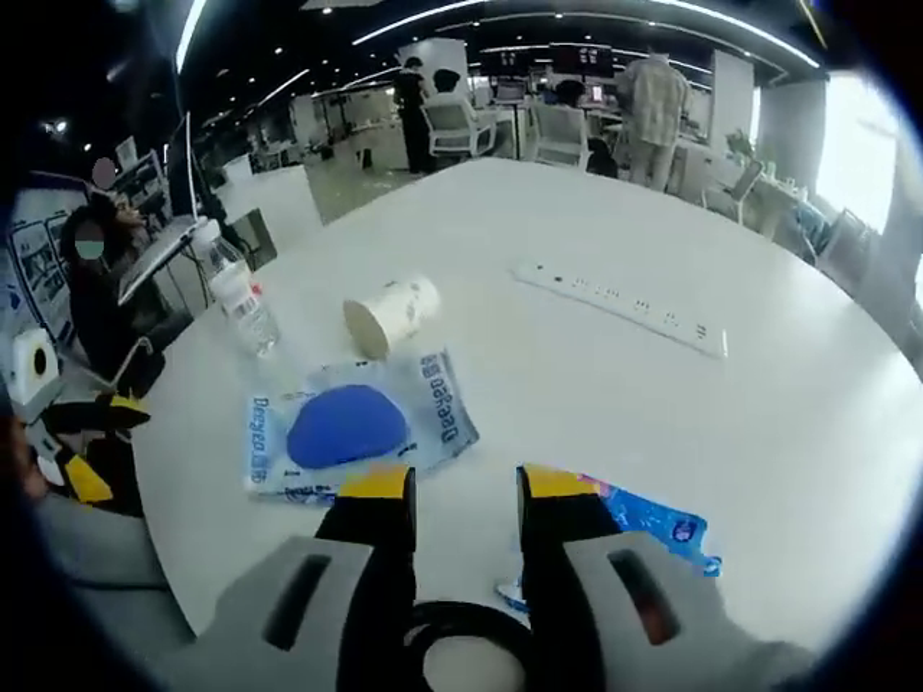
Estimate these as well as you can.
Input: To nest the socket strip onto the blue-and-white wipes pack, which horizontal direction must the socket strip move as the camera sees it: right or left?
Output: left
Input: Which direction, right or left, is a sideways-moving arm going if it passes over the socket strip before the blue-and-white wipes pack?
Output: left
